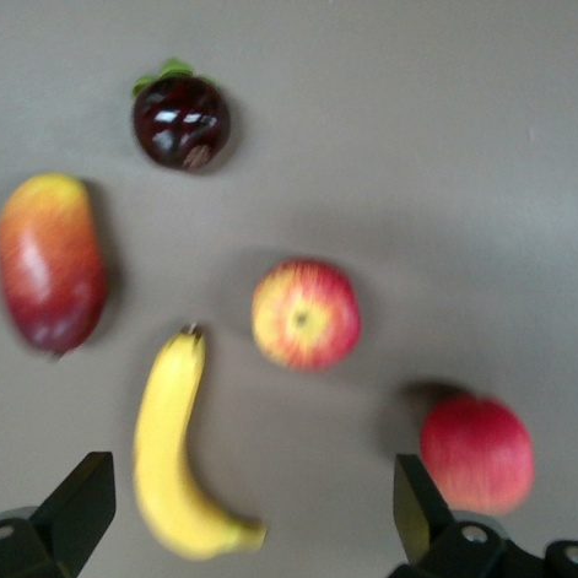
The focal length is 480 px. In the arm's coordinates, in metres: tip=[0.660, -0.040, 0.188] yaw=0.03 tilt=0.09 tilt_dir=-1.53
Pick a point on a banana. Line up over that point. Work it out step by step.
Banana: at (188, 522)
Spot straight below the gripper: (267, 357)
Offset right in the image ≈ -0.065 m
Offset up in the image ≈ -0.140 m
Image right, in the arm's axes = (cos(yaw), sin(yaw)) = (cos(0.03), sin(0.03)) = (1.000, 0.030)
Image up, in the arm's axes = (-sin(yaw), cos(yaw)) = (-0.030, 1.000)
Move = offset right * image right + offset up * image up = -0.065 * (1.000, 0.030) + (-0.140) * (-0.030, 1.000) = (-0.061, -0.142) m
Target = tip + move = (0.660, -0.040) + (-0.061, -0.142) = (0.599, -0.182) m
Length of the move = sqrt((-0.061)^2 + (-0.142)^2) = 0.155 m
Lined up to begin with (within 0.02 m)? 0.155 >= 0.02, so no
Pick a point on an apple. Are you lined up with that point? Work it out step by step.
Apple: at (306, 307)
Spot straight below the gripper: (267, 357)
Offset right in the image ≈ 0.024 m
Offset up in the image ≈ 0.033 m
Image right, in the arm's axes = (cos(yaw), sin(yaw)) = (cos(0.03), sin(0.03)) = (1.000, 0.030)
Image up, in the arm's axes = (-sin(yaw), cos(yaw)) = (-0.030, 1.000)
Move = offset right * image right + offset up * image up = 0.024 * (1.000, 0.030) + 0.033 * (-0.030, 1.000) = (0.023, 0.034) m
Target = tip + move = (0.660, -0.040) + (0.023, 0.034) = (0.683, -0.006) m
Length of the move = sqrt(0.023^2 + 0.034^2) = 0.041 m
Lined up (within 0.02 m)? 0.041 >= 0.02, so no
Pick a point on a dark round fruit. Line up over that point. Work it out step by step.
Dark round fruit: at (179, 111)
Spot straight below the gripper: (267, 357)
Offset right in the image ≈ -0.049 m
Offset up in the image ≈ 0.151 m
Image right, in the arm's axes = (cos(yaw), sin(yaw)) = (cos(0.03), sin(0.03)) = (1.000, 0.030)
Image up, in the arm's axes = (-sin(yaw), cos(yaw)) = (-0.030, 1.000)
Move = offset right * image right + offset up * image up = -0.049 * (1.000, 0.030) + 0.151 * (-0.030, 1.000) = (-0.054, 0.150) m
Target = tip + move = (0.660, -0.040) + (-0.054, 0.150) = (0.606, 0.110) m
Length of the move = sqrt((-0.054)^2 + 0.150^2) = 0.159 m
Lined up to begin with (within 0.02 m)? 0.159 >= 0.02, so no
